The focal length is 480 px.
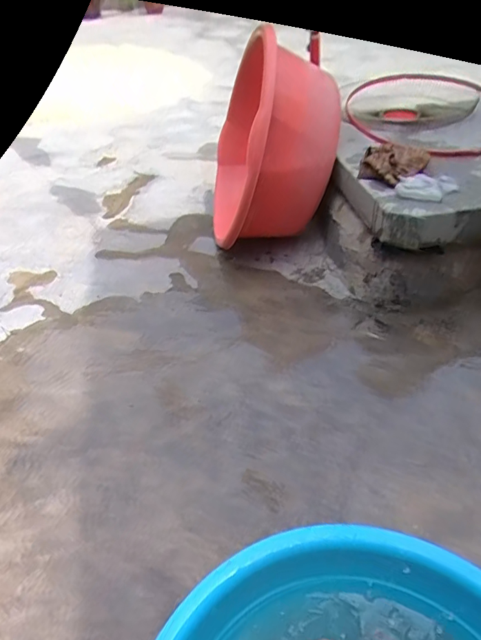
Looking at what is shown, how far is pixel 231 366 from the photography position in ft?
3.377

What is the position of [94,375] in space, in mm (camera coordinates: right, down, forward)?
(-315, 120, 1027)

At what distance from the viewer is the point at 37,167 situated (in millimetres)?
2016

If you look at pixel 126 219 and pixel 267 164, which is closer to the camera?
pixel 267 164

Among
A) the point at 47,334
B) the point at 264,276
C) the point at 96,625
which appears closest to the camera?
the point at 96,625

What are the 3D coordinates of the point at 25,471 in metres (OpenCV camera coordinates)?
(-0.389, 0.274, 0.859)

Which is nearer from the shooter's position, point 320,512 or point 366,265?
point 320,512

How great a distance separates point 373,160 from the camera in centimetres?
104.0

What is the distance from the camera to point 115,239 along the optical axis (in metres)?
1.504

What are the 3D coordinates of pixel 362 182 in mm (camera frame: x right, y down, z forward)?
(275, -311, 1072)

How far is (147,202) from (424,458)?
127.1 centimetres

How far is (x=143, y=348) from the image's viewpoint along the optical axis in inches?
42.89

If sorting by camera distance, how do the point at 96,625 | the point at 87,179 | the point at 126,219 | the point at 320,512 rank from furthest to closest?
the point at 87,179, the point at 126,219, the point at 320,512, the point at 96,625

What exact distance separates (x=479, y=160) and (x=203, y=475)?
3.137 ft

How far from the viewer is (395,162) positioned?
1.015m

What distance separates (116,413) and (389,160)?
778 millimetres

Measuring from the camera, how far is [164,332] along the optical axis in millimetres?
1129

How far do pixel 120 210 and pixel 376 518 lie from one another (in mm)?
1306

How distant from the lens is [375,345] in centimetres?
104.8

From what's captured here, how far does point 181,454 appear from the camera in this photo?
86.0cm

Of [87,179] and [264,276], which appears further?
[87,179]

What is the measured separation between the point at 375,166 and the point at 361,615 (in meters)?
0.851

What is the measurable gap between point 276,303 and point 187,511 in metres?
0.565
